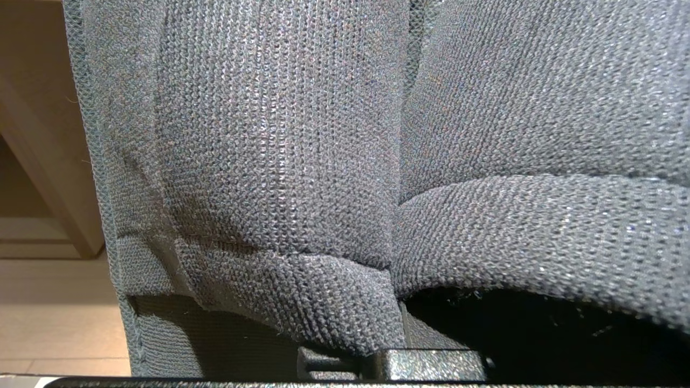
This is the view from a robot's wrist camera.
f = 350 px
Compared with the spot at [27, 207], is the spot at [17, 41] closer to the camera? True or false? true
does the spot at [31, 26] exceed 38 centimeters in distance from the camera
True or false? true
Say how far the spot at [17, 41] is from the spot at [27, 207]. Answer in cm. Reply in plain English. I get 46.2 centimeters.
For the log: distance between the spot at [31, 26] and the spot at [92, 324]? Answer in cm. Reply in plain English. Around 60.8 centimeters.
Find the depth of the spot at [31, 285]. Answer in cm. Reply in plain English. The depth is 80.5 centimeters.
